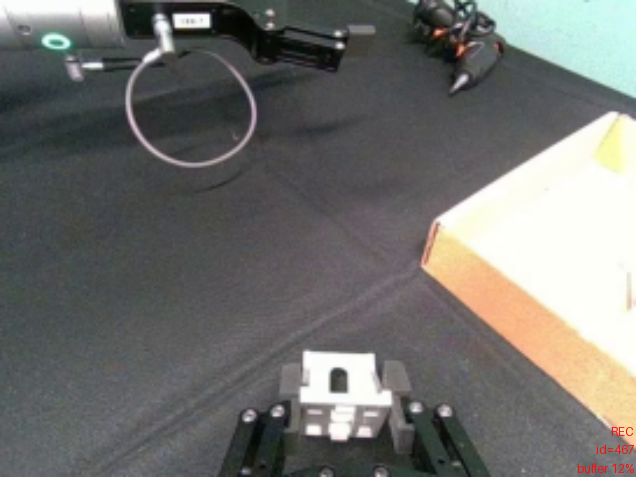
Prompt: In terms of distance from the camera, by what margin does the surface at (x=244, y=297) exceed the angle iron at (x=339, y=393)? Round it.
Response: Around 7 centimetres.

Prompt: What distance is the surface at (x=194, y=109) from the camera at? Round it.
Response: Around 36 centimetres.

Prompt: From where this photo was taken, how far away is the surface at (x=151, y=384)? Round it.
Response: Around 20 centimetres.

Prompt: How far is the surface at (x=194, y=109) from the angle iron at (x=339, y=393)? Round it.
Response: Around 29 centimetres.

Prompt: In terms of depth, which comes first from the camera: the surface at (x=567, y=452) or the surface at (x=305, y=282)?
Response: The surface at (x=567, y=452).

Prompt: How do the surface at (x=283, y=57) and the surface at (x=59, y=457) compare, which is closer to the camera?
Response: The surface at (x=59, y=457).

